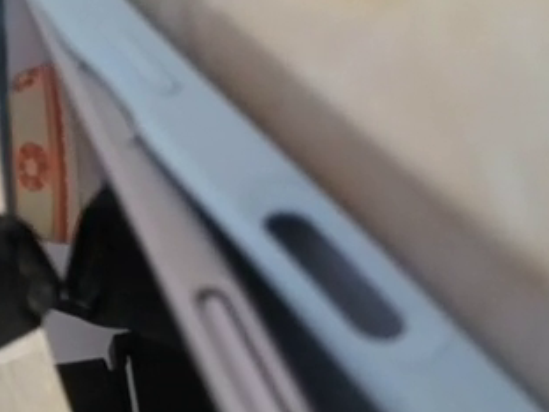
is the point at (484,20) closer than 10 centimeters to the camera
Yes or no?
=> yes
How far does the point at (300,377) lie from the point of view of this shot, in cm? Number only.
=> 8.3
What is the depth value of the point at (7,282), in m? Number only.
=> 0.133
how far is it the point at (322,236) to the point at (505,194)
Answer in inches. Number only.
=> 0.8
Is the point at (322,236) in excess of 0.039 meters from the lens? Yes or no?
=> yes
